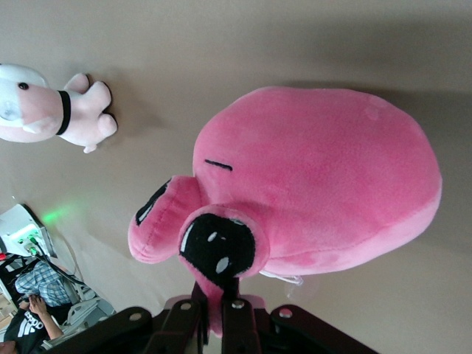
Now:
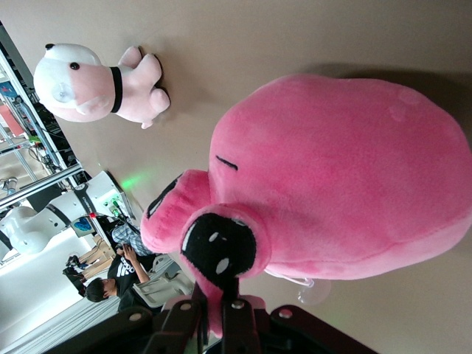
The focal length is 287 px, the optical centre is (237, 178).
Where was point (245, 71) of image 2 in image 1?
[197, 100]
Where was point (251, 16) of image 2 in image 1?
[204, 57]
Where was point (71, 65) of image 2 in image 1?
[19, 85]
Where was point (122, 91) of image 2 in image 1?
[70, 114]
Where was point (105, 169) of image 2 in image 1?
[22, 202]
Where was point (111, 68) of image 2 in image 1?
[59, 92]
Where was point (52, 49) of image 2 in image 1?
[0, 68]
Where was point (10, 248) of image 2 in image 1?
out of view
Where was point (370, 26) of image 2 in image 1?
[297, 72]
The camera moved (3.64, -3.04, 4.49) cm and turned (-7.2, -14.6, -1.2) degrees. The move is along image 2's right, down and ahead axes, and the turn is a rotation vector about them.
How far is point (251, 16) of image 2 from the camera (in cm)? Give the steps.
Match in image 1: (204, 57)
Lens distortion: small
Corrected for the turn = (204, 57) rotated by (7.2, 14.6, 1.2) degrees = (281, 11)
Disparity in x = 281 - 251 = 30 px
Pixels from centre = 281 - 237 = 44 px
Depth = (focal length · move right - pixels from centre · move ahead) / disparity = (287 · 3.64 - 44 · 4.49) / 30 = (1044.68 - 197.56) / 30 = 847.12 / 30 = 28.2 cm
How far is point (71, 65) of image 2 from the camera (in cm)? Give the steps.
Match in image 1: (19, 85)
Lens distortion: small
Corrected for the turn = (19, 85) rotated by (7.2, 14.6, 1.2) degrees = (113, 56)
Disparity in x = 113 - 71 = 42 px
Pixels from centre = 113 - 237 = -124 px
Depth = (focal length · move right - pixels from centre · move ahead) / disparity = (287 · 3.64 - (-124) · 4.49) / 42 = (1044.68 - (-556.76)) / 42 = 1601.44 / 42 = 38.1 cm
